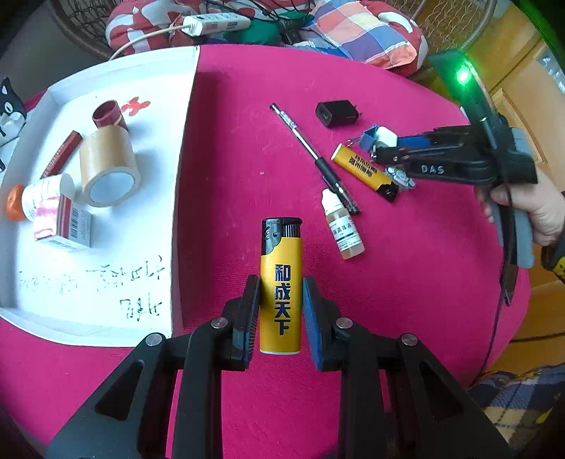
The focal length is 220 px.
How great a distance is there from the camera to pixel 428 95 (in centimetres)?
32.6

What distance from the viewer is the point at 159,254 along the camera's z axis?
0.149 m

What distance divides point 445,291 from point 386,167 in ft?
0.544

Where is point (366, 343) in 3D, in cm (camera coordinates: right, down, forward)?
(3.1, 4.1, 6.6)

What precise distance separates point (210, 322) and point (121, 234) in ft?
0.408

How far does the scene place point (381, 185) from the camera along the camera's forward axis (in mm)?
200

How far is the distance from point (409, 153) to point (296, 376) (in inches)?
8.29

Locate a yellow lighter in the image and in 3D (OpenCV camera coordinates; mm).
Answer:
(280, 296), at (1, 35, 112)

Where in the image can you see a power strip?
[215, 23]

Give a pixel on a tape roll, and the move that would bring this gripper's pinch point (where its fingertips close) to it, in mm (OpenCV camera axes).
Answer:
(107, 165), offset (-120, -80, -18)

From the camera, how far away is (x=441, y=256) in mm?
209

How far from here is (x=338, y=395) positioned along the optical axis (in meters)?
0.150

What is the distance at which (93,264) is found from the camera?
131 millimetres

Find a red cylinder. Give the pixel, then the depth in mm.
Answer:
(109, 115), 132 mm

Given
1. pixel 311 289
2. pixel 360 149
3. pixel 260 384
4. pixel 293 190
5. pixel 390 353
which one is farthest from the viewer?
pixel 360 149

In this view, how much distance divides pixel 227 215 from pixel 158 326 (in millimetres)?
105

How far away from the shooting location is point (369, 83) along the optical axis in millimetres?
275

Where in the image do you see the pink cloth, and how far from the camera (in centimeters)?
[247,141], 19.4 centimeters

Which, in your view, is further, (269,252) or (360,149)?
(360,149)

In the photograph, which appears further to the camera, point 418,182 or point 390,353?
point 418,182

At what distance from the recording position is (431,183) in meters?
0.238

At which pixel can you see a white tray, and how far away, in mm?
(160, 141), 174 mm

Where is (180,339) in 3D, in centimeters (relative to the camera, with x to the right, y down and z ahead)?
(-4.0, 4.3, 7.3)
